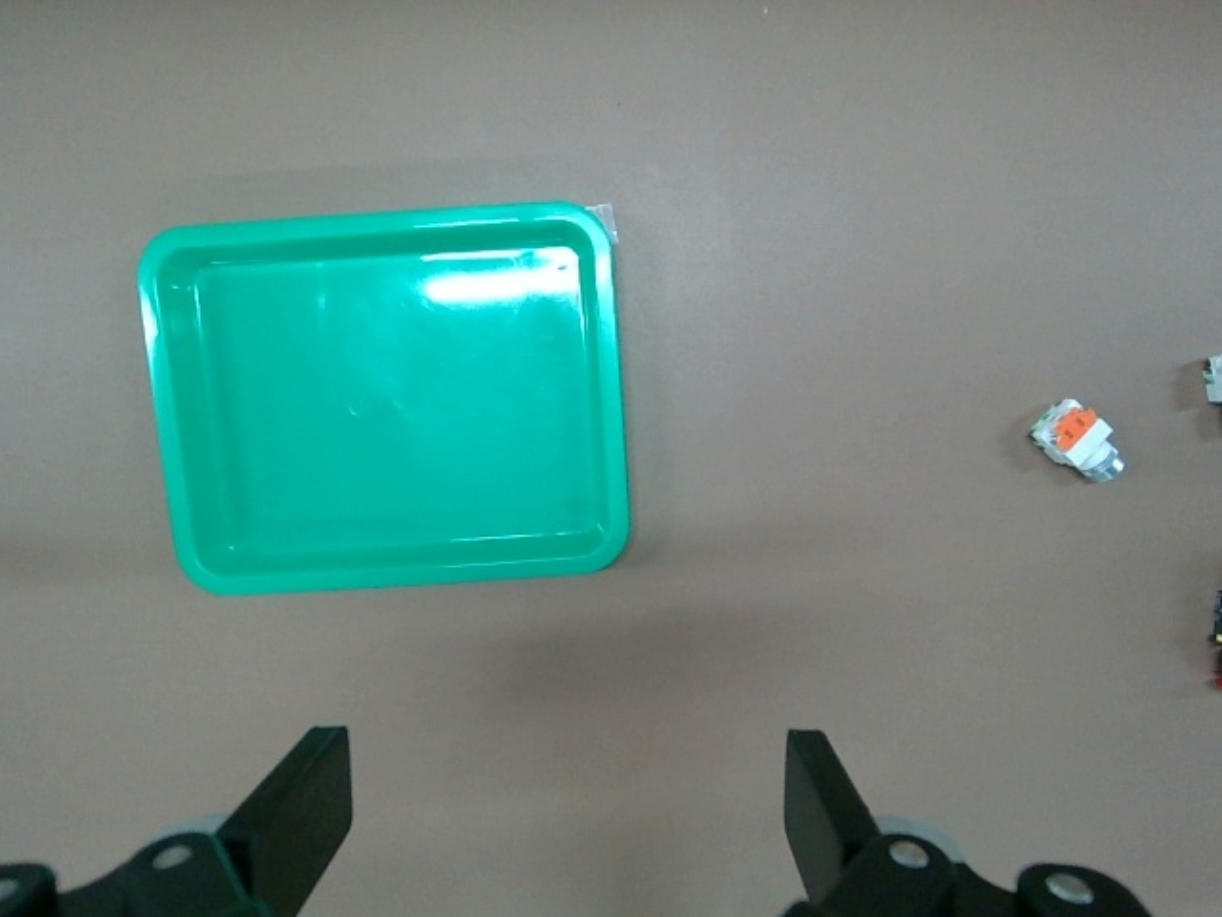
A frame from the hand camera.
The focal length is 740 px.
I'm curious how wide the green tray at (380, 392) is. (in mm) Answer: 334 mm
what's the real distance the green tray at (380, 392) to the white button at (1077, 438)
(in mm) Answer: 510 mm
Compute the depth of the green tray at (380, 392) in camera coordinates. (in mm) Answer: 549 mm
